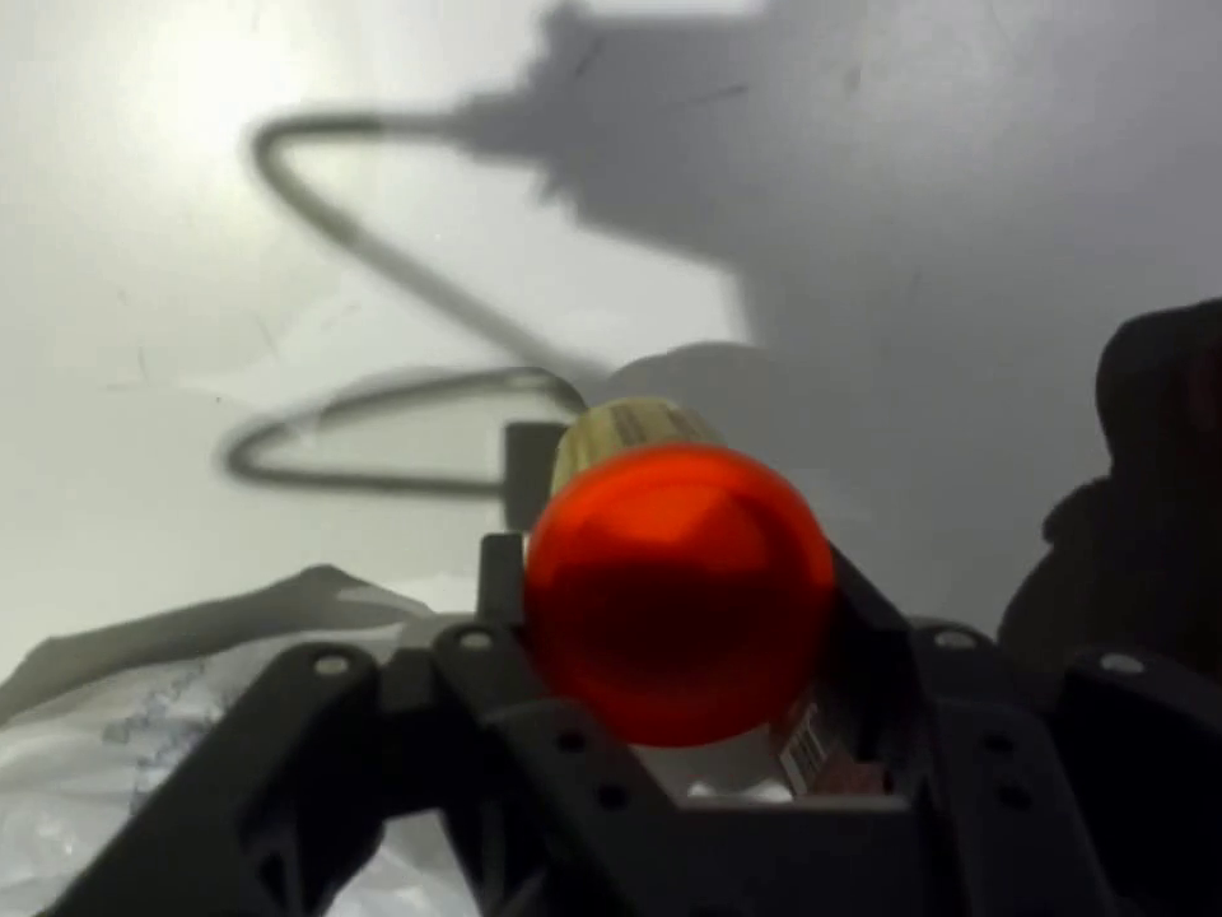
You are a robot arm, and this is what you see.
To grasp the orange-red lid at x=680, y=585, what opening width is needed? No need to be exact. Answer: I'd say 5 centimeters.
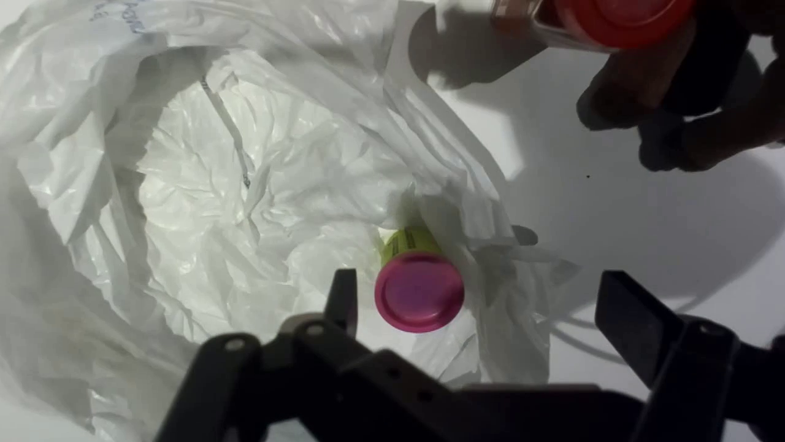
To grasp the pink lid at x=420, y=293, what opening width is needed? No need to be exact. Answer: I'd say 5 centimeters.
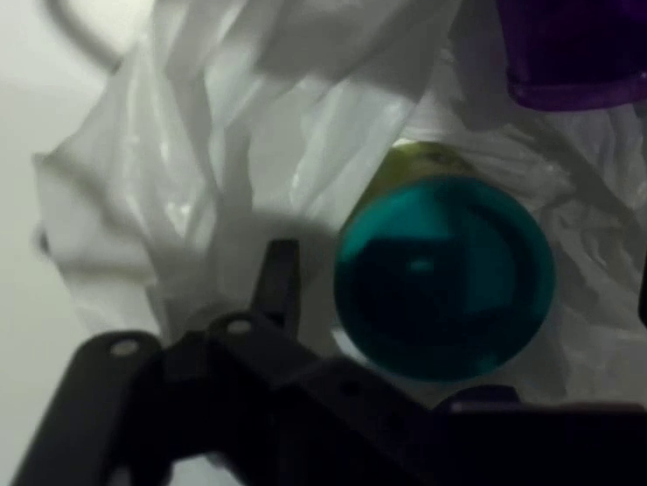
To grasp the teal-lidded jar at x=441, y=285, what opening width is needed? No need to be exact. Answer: I'd say 5 centimeters.
